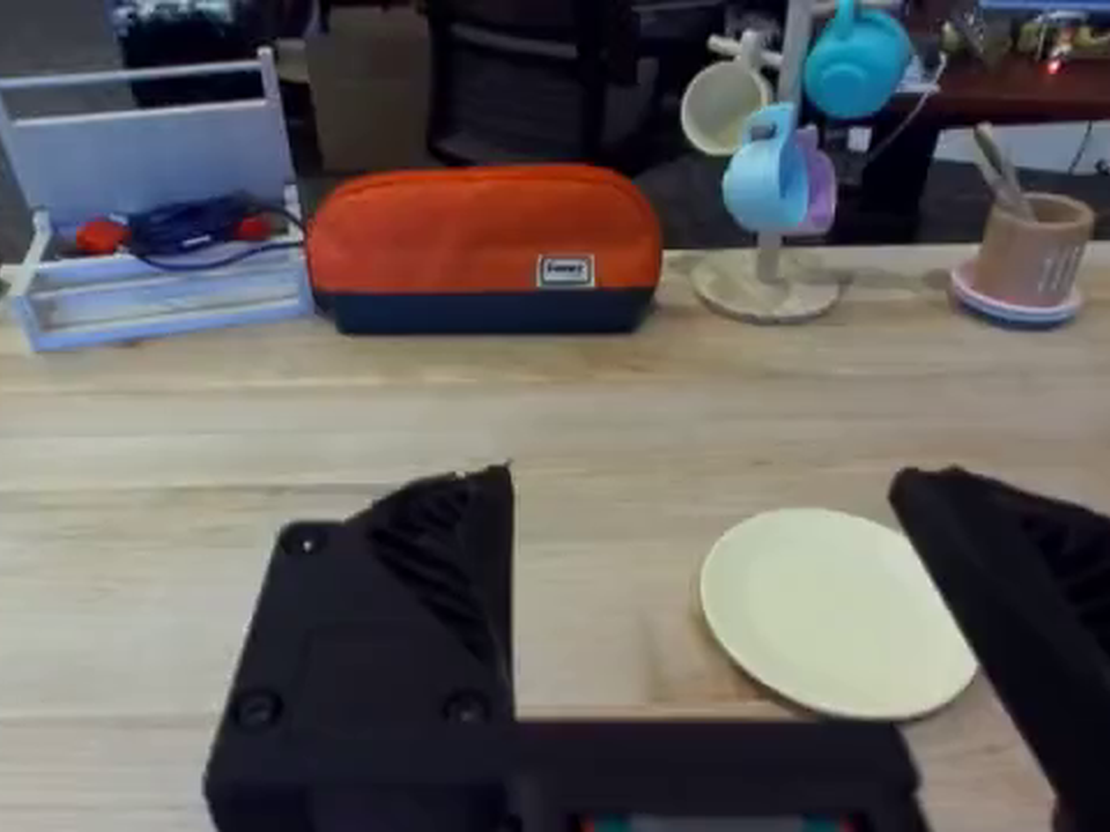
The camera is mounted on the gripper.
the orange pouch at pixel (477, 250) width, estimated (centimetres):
10
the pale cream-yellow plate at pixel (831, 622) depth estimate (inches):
14
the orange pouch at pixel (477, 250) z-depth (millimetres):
537
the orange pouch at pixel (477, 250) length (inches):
9
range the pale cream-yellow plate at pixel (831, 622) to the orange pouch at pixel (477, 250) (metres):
0.31
